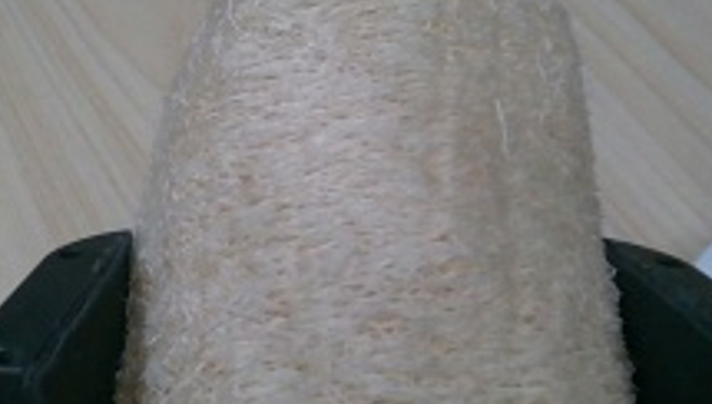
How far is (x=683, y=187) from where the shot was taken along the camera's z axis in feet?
0.65

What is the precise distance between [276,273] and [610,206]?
14.9 cm

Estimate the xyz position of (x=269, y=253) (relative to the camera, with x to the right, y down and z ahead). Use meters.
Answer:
(-0.008, 0.005, 0.063)

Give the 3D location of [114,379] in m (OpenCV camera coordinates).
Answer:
(-0.027, 0.020, 0.077)

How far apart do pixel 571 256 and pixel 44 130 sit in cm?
17.4

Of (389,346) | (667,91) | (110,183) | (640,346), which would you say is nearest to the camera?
(389,346)

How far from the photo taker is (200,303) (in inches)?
2.54

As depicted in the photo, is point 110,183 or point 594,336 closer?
point 594,336

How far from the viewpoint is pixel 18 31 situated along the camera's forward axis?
0.22m

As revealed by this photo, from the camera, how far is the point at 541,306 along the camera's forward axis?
0.06 m

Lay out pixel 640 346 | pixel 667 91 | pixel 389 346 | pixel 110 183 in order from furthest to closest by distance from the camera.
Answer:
pixel 667 91, pixel 110 183, pixel 640 346, pixel 389 346

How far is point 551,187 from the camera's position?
7.1 centimetres

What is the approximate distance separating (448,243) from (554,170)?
1.6 centimetres

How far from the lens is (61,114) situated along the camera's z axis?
0.20 m

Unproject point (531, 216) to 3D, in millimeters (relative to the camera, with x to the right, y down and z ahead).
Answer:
(16, 1, 68)

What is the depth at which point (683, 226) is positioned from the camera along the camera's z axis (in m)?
0.19

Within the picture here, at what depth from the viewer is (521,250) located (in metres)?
0.07

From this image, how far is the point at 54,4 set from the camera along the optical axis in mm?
229

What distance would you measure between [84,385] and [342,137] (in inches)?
1.41

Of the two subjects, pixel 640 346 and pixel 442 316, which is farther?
pixel 640 346

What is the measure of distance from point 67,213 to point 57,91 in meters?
0.04

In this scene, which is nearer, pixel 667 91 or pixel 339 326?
pixel 339 326
